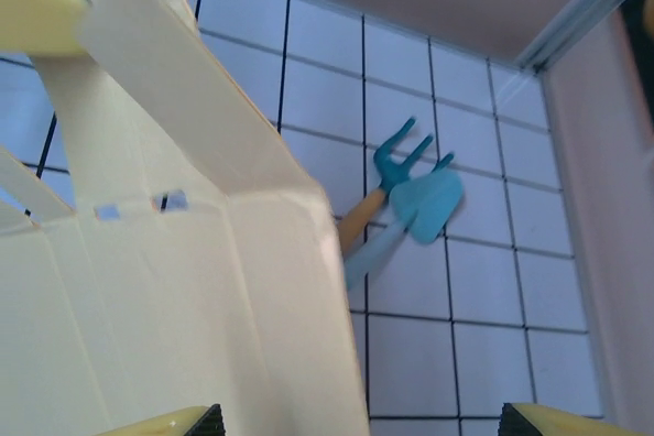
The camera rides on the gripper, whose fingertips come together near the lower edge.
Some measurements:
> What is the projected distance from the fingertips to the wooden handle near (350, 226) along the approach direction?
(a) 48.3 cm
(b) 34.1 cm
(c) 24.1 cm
(b)
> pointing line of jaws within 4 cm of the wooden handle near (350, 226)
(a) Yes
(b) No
(b)
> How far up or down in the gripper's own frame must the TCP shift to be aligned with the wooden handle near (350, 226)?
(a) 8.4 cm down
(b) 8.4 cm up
(a)
